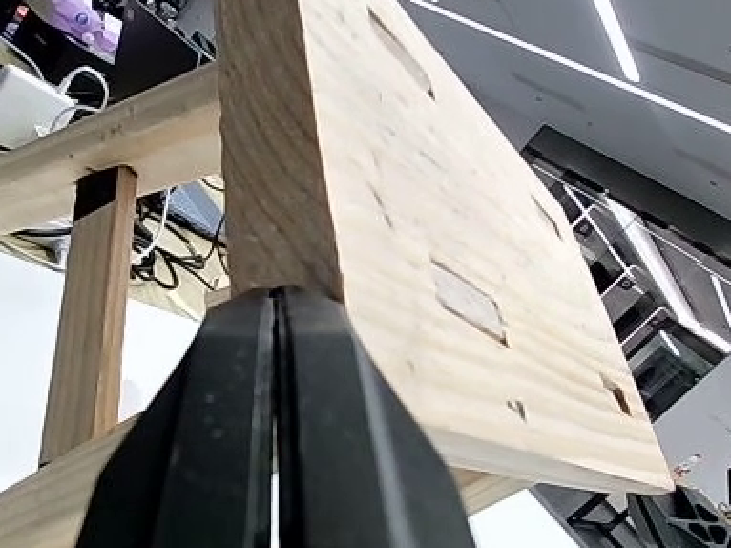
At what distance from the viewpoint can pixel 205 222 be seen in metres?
0.933

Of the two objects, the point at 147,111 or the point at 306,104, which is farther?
the point at 147,111

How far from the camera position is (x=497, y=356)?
0.509ft

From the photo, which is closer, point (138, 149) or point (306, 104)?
point (306, 104)

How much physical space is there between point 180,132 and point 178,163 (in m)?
0.017

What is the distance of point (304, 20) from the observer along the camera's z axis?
0.131 meters

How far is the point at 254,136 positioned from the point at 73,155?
0.331 feet

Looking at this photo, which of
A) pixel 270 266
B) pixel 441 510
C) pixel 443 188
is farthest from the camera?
pixel 443 188

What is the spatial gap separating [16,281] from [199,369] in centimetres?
42.4

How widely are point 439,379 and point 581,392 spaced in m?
0.106

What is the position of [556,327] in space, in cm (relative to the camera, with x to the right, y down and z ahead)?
(6.6, 1.9, 21.5)

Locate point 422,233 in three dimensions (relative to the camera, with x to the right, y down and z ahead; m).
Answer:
(0.013, -0.010, 0.144)

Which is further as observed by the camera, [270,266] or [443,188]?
[443,188]

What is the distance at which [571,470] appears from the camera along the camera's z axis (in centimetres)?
17.8

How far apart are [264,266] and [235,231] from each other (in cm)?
1.2

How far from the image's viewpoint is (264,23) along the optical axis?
0.135 m

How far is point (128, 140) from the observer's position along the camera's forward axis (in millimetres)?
182

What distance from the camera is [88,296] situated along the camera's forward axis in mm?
171

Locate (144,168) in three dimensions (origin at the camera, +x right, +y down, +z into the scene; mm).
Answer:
(-78, -37, 195)

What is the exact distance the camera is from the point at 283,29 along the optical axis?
5.17 inches

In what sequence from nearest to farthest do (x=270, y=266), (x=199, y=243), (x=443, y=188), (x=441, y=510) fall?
(x=441, y=510)
(x=270, y=266)
(x=443, y=188)
(x=199, y=243)

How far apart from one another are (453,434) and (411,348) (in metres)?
0.020

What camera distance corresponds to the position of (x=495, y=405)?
14.2 centimetres
